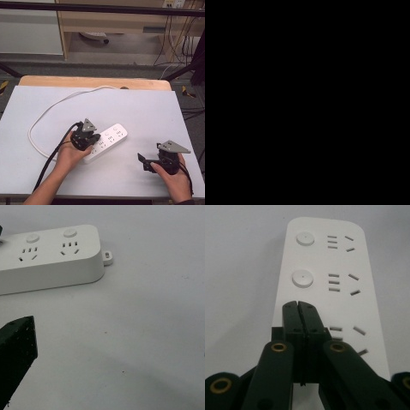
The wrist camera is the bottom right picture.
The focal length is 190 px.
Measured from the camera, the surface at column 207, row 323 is 133 mm away.
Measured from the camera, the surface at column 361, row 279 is 139 mm away.
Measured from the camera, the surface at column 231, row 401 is 49 mm away.
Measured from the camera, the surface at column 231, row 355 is 125 mm away.
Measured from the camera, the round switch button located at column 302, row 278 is 128 mm away.
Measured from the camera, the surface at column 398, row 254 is 205 mm away.
